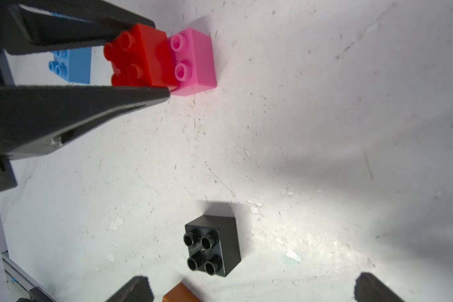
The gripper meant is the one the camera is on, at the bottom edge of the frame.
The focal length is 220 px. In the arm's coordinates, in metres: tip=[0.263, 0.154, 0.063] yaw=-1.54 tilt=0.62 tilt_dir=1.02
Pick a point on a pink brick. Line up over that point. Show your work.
Pink brick: pixel (191, 44)
Where the gripper would land: (292, 237)
Gap right in the picture ≈ -0.057 m
Gap up in the picture ≈ 0.107 m
Picture right, in the arm's axes = (cos(yaw), sin(yaw)) = (cos(-1.54), sin(-1.54)) = (0.031, -1.000)
Picture up, in the arm's axes = (-sin(yaw), cos(yaw)) = (1.000, 0.031)
Move = gap right · picture right + gap up · picture up = -0.057 · (0.031, -1.000) + 0.107 · (1.000, 0.031) = (0.105, 0.060) m
Target = tip + move = (0.263, 0.154) + (0.105, 0.060) = (0.368, 0.214) m
Distance to move = √(0.105² + 0.060²) = 0.121 m
Lined up to begin with (within 0.02 m)? 0.121 ≥ 0.02, so no
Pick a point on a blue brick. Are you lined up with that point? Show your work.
Blue brick: pixel (70, 65)
Where the gripper would land: (292, 237)
Gap right in the picture ≈ -0.217 m
Gap up in the picture ≈ 0.116 m
Picture right, in the arm's axes = (cos(yaw), sin(yaw)) = (cos(-1.54), sin(-1.54)) = (0.031, -1.000)
Picture up, in the arm's axes = (-sin(yaw), cos(yaw)) = (1.000, 0.031)
Move = gap right · picture right + gap up · picture up = -0.217 · (0.031, -1.000) + 0.116 · (1.000, 0.031) = (0.109, 0.221) m
Target = tip + move = (0.263, 0.154) + (0.109, 0.221) = (0.372, 0.375) m
Distance to move = √(0.109² + 0.221²) = 0.246 m
Lined up (within 0.02 m)? 0.246 ≥ 0.02, so no
